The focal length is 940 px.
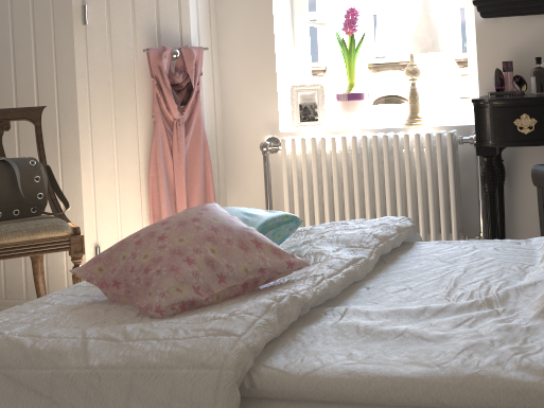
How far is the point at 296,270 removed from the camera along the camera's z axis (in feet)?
6.77

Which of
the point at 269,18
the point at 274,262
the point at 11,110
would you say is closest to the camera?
the point at 274,262

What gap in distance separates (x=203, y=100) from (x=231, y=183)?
0.46 metres

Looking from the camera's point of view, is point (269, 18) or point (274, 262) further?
point (269, 18)

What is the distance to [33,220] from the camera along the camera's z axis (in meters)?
3.56

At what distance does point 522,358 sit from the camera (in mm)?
1498

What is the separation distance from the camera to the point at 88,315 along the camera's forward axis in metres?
1.95

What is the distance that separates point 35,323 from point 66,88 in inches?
90.1

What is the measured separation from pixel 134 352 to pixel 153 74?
8.38 feet

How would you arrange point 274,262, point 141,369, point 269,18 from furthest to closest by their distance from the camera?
point 269,18
point 274,262
point 141,369

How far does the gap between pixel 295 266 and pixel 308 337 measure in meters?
0.32

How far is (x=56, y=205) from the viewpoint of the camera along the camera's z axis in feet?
12.4

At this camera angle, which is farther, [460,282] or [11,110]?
[11,110]

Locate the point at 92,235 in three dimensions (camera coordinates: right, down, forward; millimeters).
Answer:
(-754, 126, 4121)

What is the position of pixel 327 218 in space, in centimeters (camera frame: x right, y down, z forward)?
(25, 6, 422)

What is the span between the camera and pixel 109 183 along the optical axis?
413cm

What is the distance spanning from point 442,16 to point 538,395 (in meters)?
3.13

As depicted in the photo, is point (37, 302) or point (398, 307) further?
point (37, 302)

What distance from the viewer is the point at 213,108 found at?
14.5 ft

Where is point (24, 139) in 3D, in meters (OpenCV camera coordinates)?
(-1.06, -0.29, 4.15)

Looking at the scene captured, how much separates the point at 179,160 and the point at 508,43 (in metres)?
1.53

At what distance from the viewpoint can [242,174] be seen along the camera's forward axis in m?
4.52

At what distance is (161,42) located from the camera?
163 inches
